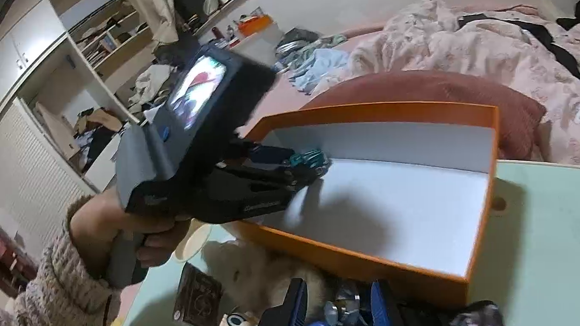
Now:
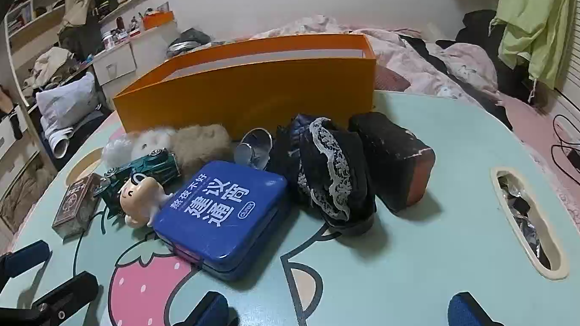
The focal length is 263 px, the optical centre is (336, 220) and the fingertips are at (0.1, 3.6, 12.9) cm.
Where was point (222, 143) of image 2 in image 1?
[317, 299]
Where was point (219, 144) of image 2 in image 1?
[314, 301]
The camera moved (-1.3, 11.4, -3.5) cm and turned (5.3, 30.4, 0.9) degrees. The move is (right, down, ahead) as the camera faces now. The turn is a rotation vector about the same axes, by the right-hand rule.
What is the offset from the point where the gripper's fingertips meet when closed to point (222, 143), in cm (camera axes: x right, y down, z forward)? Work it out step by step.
In image 1: (317, 299)
Lens distortion: noticeable, but triangulation still works here
With the camera's turn undone = (317, 299) rotated by (-5.3, -30.4, -0.9) degrees = (153, 349)
Parallax in y = 349 - 143 = 206 px
Pixels from centre = 349 - 220 = 129 px
Depth = (focal length * move down - pixels from centre * move ahead) / parallax = (263 * 11.4 - 129 * (-3.5)) / 206 = (2998.2 - (-451.5)) / 206 = 3449.7 / 206 = 16.7 cm
Right of the camera ≈ -8.0 cm
Down from the camera ≈ -5.5 cm
Offset = (right, down, depth) - fingertips = (-8.0, -5.5, 16.7) - (0.1, 3.6, 12.9) = (-8.1, -9.1, 3.8) cm
Between the fingers? no
